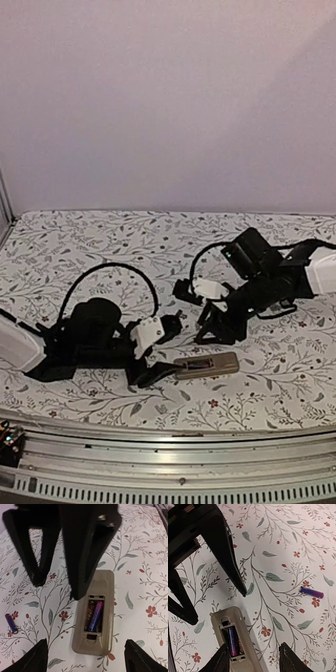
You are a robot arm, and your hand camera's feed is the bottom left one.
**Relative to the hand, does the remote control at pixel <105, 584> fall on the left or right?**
right

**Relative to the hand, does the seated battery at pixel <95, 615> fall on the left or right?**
right

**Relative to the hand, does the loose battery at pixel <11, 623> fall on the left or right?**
left

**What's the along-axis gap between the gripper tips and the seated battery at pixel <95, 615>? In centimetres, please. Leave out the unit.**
5.8

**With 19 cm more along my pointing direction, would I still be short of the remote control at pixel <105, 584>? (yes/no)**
no

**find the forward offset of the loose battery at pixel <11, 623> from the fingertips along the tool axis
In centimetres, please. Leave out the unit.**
6.5

